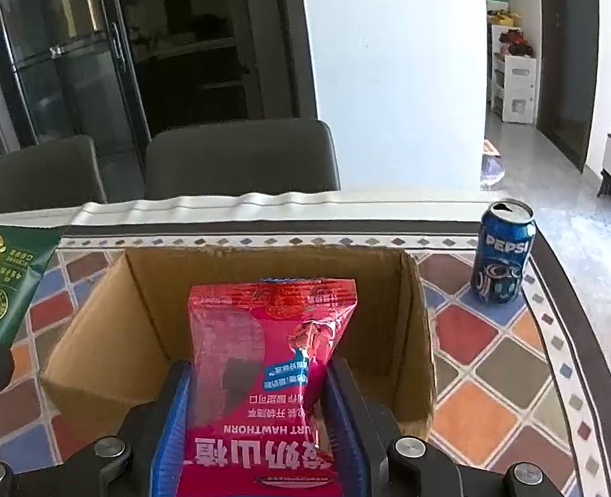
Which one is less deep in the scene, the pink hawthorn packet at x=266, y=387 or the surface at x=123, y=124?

the pink hawthorn packet at x=266, y=387

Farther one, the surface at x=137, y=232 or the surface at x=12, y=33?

the surface at x=12, y=33

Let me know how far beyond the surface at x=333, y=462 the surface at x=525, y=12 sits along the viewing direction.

about 264 cm

